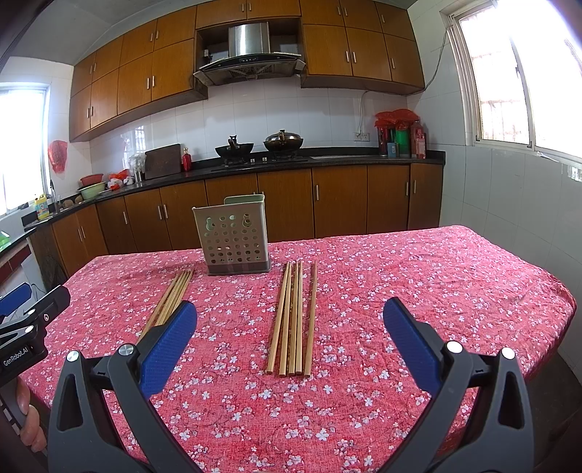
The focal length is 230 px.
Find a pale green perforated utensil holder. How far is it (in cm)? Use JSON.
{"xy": [235, 236], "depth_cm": 40.6}
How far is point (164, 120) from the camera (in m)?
1.769
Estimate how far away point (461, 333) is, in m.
0.223
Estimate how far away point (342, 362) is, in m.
0.226
